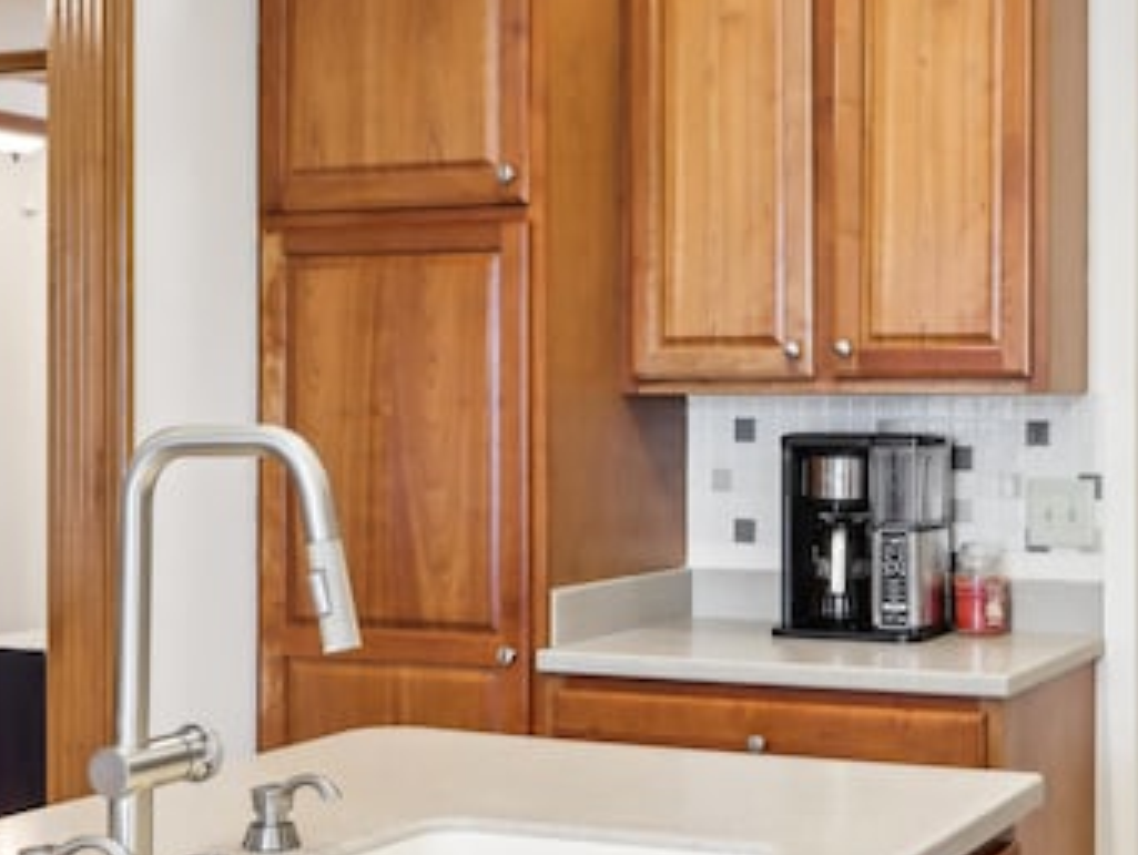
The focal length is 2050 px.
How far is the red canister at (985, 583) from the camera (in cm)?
383.8
